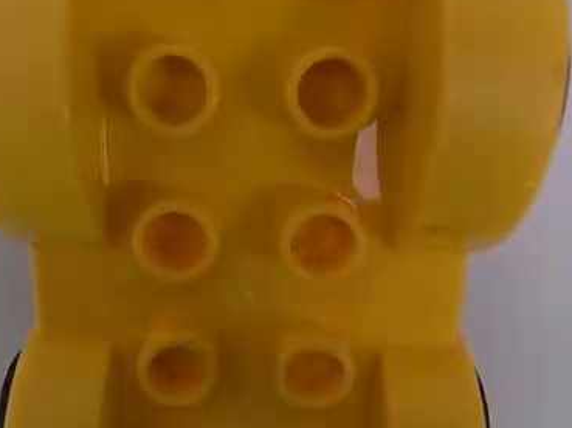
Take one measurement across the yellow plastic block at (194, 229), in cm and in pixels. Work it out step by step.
Actual size ~ 5.3 cm
Opposite edges: (6, 229), (510, 229)
Size in the image = 510 - 6 = 504 px
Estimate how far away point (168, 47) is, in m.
0.06
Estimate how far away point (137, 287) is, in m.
0.07
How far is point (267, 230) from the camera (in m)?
0.07
